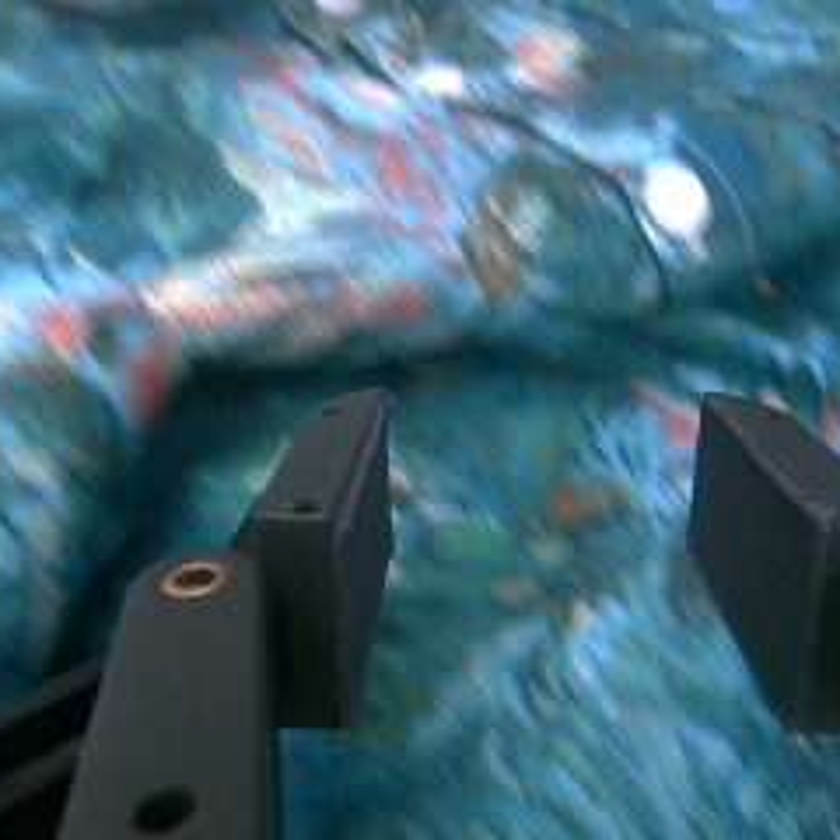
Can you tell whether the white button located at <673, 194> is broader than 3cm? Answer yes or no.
no
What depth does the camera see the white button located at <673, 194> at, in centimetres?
Its depth is about 14.8cm.
